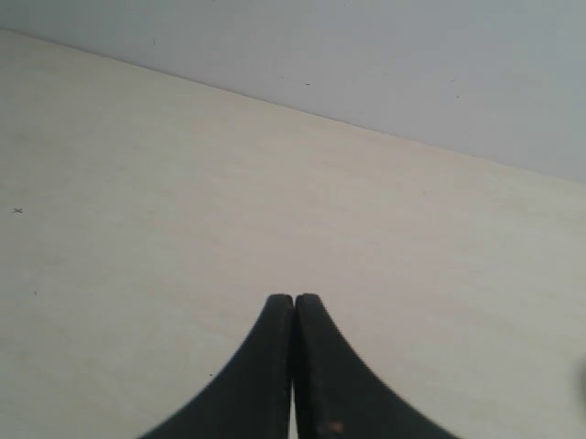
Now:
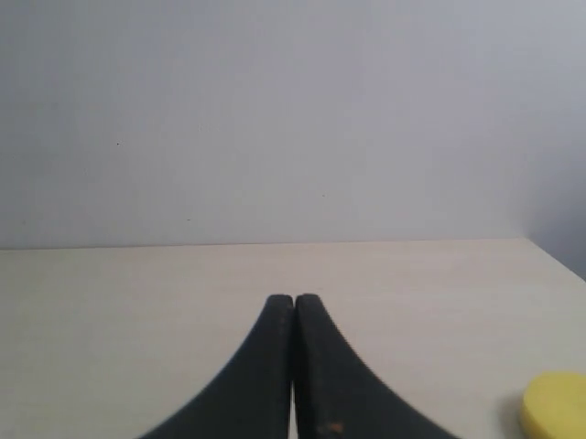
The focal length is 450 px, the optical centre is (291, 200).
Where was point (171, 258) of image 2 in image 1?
[282, 120]
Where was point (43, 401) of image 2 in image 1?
[153, 209]
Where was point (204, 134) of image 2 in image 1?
out of view
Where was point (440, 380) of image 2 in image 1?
[528, 319]
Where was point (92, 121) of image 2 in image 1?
out of view
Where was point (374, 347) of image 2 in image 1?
[467, 265]
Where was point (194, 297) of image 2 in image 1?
[298, 163]
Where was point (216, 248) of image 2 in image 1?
[327, 123]
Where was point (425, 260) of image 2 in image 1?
[545, 200]
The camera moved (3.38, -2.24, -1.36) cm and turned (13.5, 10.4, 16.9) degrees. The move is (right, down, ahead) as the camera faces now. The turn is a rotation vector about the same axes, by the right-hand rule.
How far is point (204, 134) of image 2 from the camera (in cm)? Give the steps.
In image 1: out of view, so can't triangulate
Depth ≈ 63.9 cm
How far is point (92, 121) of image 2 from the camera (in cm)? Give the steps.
In image 1: out of view, so can't triangulate
Depth ≈ 62.7 cm
